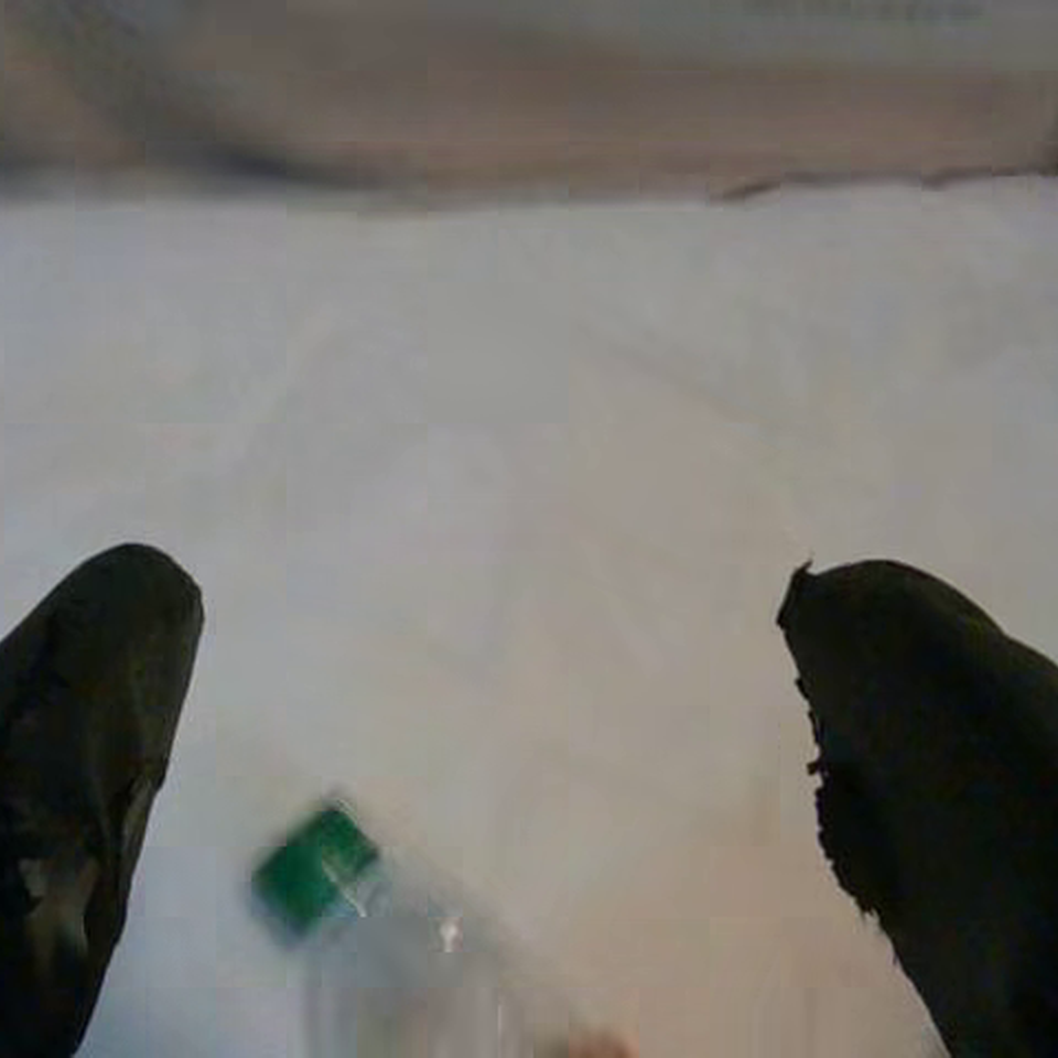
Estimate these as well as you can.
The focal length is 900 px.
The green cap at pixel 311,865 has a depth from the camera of 23.6 centimeters.
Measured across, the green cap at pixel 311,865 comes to 3.0 centimeters.
